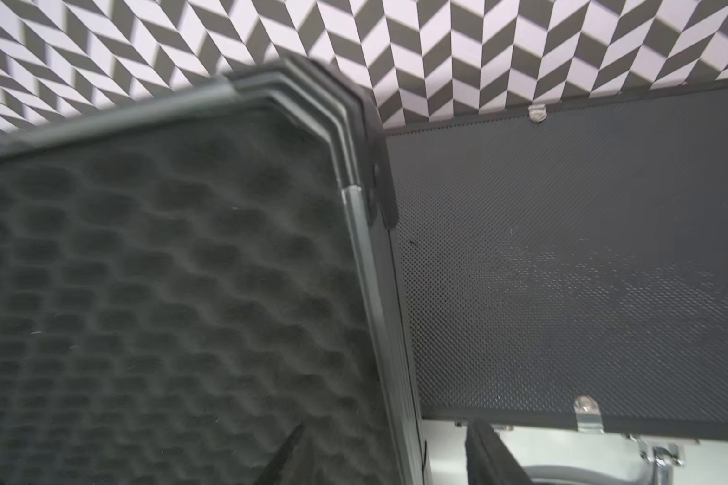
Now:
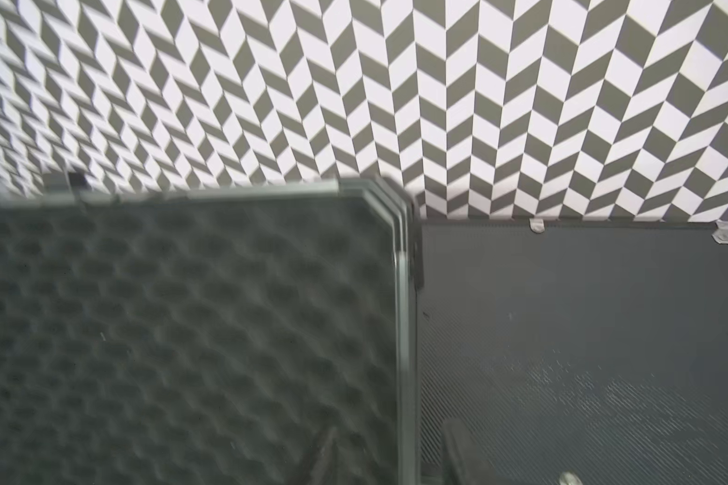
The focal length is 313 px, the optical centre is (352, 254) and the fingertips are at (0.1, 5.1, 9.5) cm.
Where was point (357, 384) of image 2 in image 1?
[334, 346]
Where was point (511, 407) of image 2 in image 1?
[517, 333]
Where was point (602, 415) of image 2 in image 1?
[619, 328]
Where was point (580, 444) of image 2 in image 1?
[593, 363]
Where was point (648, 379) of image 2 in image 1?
[668, 280]
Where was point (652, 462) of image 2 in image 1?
[673, 371]
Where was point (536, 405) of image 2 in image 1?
[544, 327]
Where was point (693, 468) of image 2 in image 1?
[715, 370]
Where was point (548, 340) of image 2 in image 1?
[554, 251]
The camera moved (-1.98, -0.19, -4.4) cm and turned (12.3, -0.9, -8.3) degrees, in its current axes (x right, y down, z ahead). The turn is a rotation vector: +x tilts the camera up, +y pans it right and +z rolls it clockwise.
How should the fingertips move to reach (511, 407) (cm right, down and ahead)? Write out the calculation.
In image 1: (517, 333)
Lens distortion: small, but non-square pixels can throw off triangulation
Depth by eye ~ 22.0 cm
Right of the camera ~ 11.2 cm
Down from the camera ~ 10.0 cm
From the fingertips = (right, down, depth) - fingertips = (11.2, 10.0, 22.0) - (0.1, 5.1, 9.5) = (11.1, 4.9, 12.5) cm
Would the fingertips close on that exact spot? no
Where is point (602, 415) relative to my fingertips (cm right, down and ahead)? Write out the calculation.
In image 1: (619, 328)
Lens distortion: small, but non-square pixels can throw off triangulation
Depth by eye ~ 21.5 cm
Right of the camera ~ 17.2 cm
Down from the camera ~ 10.3 cm
From the fingertips = (right, down, depth) - fingertips = (17.2, 10.3, 21.5) - (0.1, 5.1, 9.5) = (17.1, 5.2, 12.0) cm
Would the fingertips close on that exact spot? no
